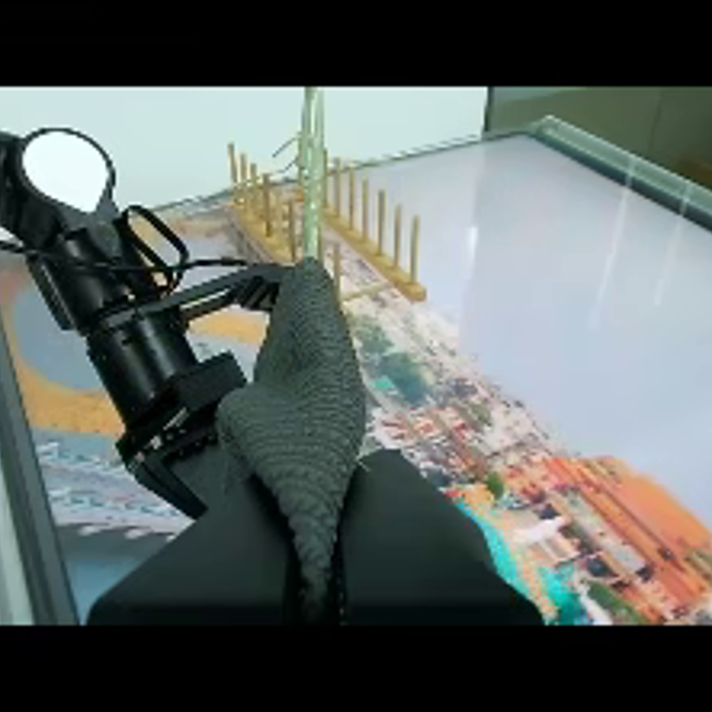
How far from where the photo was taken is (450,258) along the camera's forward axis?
3.590ft

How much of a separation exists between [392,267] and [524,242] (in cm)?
22.5

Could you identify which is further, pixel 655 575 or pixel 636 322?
pixel 636 322

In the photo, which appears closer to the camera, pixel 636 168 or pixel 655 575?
pixel 655 575

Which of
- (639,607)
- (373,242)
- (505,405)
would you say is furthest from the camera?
(373,242)

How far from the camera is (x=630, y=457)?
73.2 cm

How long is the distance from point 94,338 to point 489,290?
66.3cm

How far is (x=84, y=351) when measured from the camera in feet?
2.852

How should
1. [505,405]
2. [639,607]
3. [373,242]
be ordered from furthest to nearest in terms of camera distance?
1. [373,242]
2. [505,405]
3. [639,607]

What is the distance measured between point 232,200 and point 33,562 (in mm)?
779

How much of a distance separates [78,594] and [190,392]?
27.2cm

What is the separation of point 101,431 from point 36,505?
11.2 cm

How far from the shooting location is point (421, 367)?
0.856 metres

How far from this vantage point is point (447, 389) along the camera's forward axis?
820mm

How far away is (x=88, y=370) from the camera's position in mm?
839

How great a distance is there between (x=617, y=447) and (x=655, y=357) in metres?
0.185

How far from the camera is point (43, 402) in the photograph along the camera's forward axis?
784 millimetres

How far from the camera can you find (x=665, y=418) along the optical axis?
30.75 inches

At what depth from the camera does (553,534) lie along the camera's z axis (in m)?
0.643

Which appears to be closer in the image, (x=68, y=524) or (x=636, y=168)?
(x=68, y=524)

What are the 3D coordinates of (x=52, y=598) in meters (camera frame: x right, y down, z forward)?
(-0.246, 0.197, 0.576)

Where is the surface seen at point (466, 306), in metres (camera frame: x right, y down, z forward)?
(0.144, -0.064, 0.977)

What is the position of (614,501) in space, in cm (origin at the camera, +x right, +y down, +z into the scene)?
(23.4, 13.3, 68.0)
